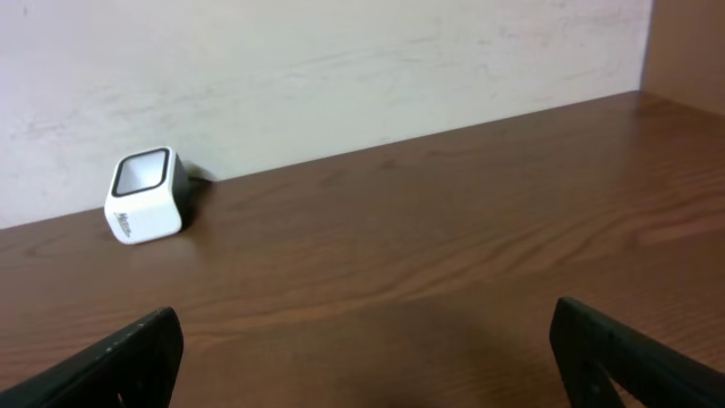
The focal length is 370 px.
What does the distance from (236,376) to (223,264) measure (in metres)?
0.153

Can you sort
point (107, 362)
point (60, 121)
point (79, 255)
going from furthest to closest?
point (60, 121)
point (79, 255)
point (107, 362)

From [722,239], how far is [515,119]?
33.6 cm

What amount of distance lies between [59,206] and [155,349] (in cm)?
69.1

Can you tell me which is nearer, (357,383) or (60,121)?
(357,383)

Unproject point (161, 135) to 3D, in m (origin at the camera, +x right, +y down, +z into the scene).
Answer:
(-0.306, -0.104, 0.565)

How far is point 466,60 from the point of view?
0.558 metres

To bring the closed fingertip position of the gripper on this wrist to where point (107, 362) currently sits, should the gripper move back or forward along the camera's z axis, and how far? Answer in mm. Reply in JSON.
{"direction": "back", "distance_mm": 26}

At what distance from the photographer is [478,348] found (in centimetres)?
26.4

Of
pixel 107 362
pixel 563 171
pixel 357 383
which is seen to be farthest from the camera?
pixel 563 171

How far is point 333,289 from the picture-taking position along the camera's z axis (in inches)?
13.49

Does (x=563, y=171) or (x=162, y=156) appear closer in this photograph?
(x=563, y=171)

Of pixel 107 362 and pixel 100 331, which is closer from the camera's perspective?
pixel 107 362

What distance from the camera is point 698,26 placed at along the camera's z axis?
1.625ft

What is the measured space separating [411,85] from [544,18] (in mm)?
216

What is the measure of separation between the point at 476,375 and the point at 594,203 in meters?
0.239

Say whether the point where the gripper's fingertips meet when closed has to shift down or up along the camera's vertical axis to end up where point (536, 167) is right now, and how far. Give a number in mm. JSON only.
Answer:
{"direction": "up", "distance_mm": 79}

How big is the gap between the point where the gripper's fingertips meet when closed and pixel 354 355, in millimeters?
202

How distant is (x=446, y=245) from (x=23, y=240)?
0.631 meters

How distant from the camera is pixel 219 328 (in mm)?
330

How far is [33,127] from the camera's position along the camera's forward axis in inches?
21.36

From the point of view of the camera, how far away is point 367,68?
0.550m

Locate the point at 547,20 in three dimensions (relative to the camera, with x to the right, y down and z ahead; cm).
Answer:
(28.1, -27.0, 54.2)

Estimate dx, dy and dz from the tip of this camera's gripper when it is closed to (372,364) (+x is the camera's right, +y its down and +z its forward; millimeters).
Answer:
(10, 84, 175)

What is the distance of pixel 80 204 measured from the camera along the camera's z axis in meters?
0.606

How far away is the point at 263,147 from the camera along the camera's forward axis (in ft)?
1.940

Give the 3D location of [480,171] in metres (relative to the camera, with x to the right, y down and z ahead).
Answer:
(0.157, -0.040, 0.474)
